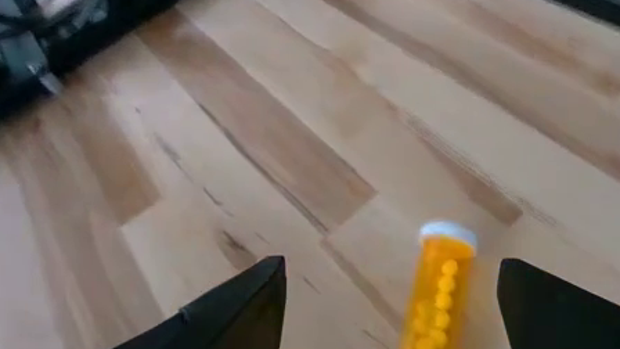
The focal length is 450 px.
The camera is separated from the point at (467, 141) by 25 cm.
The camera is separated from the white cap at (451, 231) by 19 cm.
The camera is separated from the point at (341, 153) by 27 cm.
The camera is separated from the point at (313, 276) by 23 cm.
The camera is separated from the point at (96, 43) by 43 cm.
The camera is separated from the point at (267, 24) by 38 cm.
